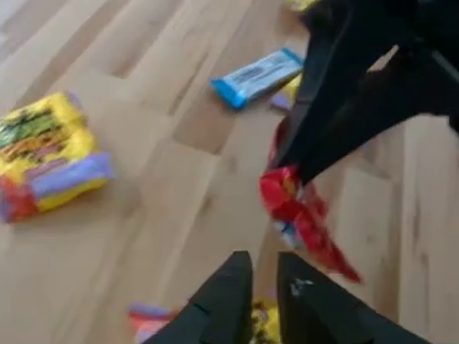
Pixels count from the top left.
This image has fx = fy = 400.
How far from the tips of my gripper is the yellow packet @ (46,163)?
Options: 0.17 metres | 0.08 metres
0.17 metres
